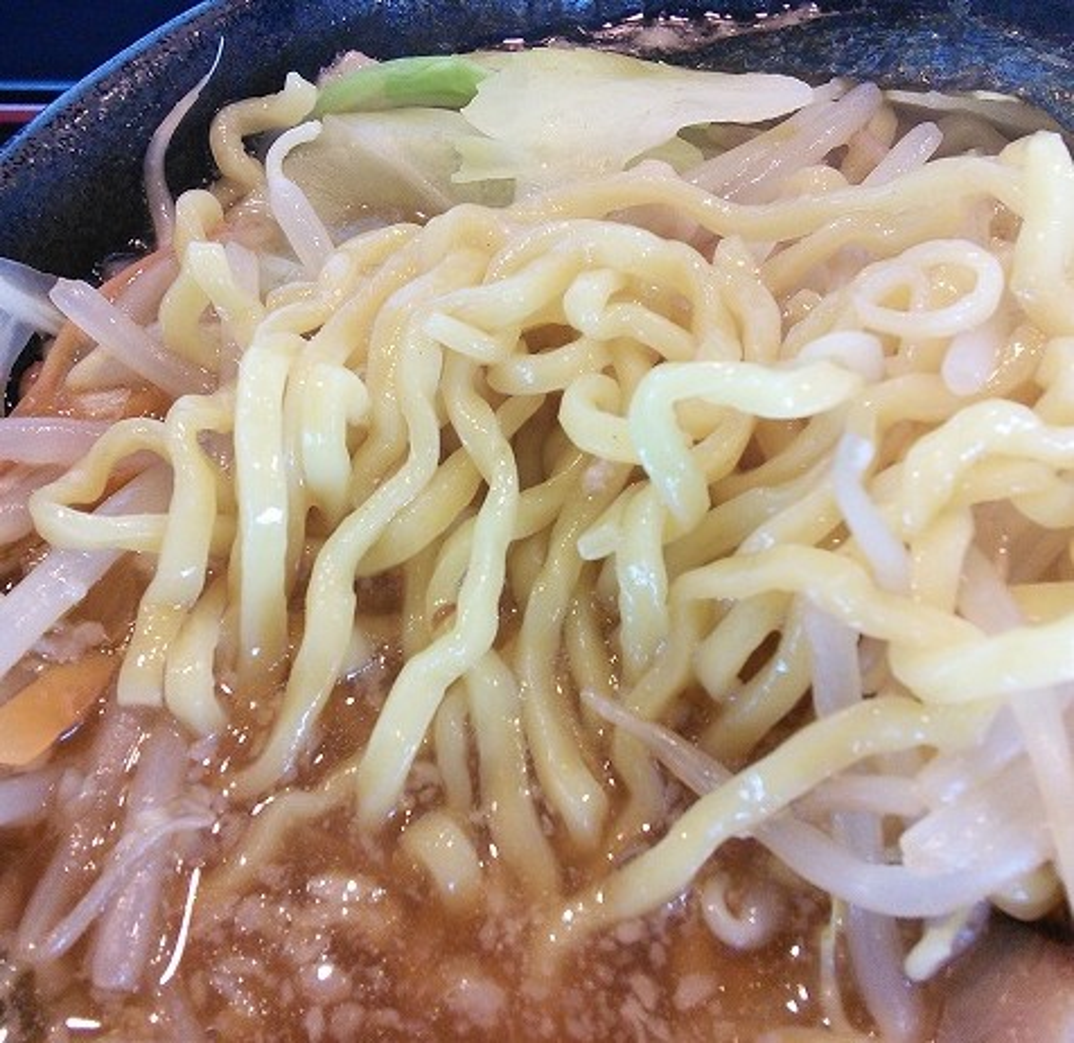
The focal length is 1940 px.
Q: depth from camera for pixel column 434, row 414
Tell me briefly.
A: The depth is 18.6 cm.
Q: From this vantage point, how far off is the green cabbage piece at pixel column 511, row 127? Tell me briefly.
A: 21.8 cm or so.
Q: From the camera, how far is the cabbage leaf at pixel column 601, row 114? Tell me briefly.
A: Depth: 21.8 cm.
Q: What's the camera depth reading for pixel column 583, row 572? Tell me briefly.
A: It's about 18.9 cm away.
